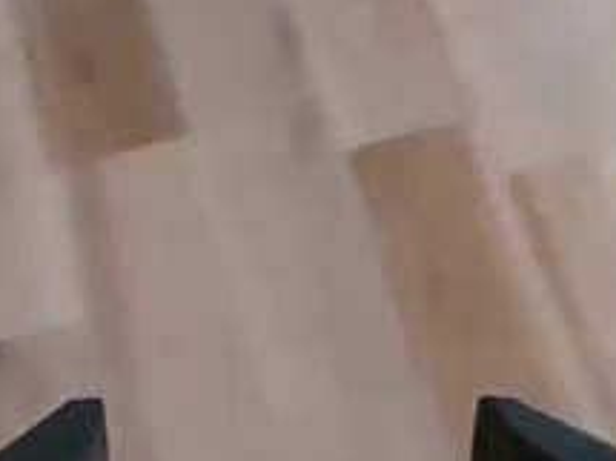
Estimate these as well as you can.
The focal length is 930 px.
1. camera to the spot at pixel (104, 356) distance pls
Approx. 0.26 meters.
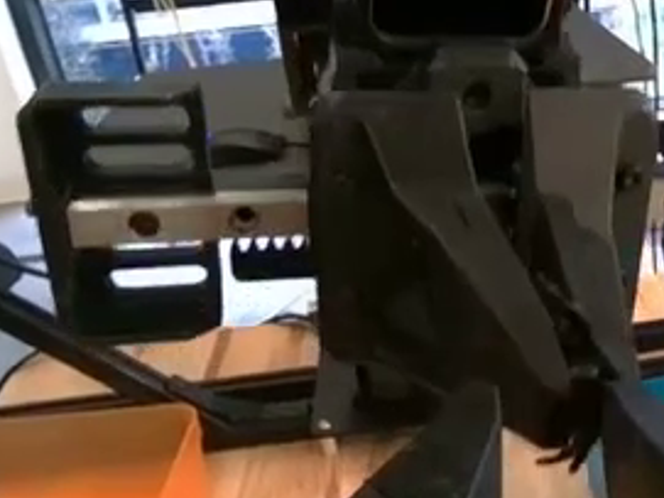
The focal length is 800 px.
2. camera to the spot at pixel (177, 204) distance pls
Approx. 0.18 meters.
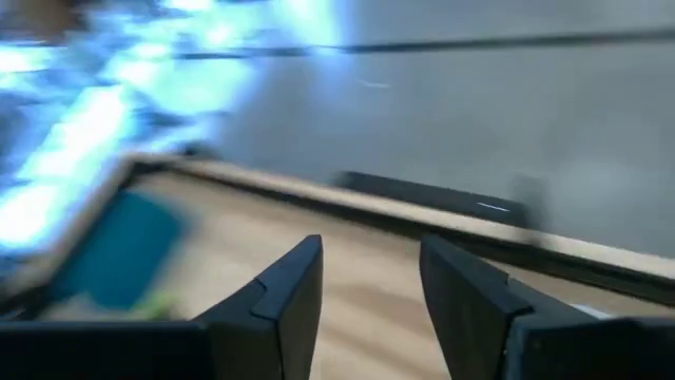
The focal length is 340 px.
3. camera to the spot at pixel (123, 44) distance pls
Approx. 3.10 meters.
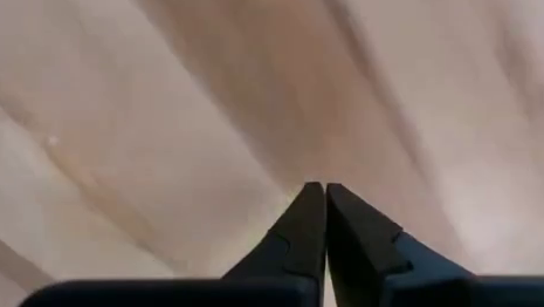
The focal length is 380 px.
4. camera to the spot at pixel (155, 69) distance pls
Approx. 0.10 meters.
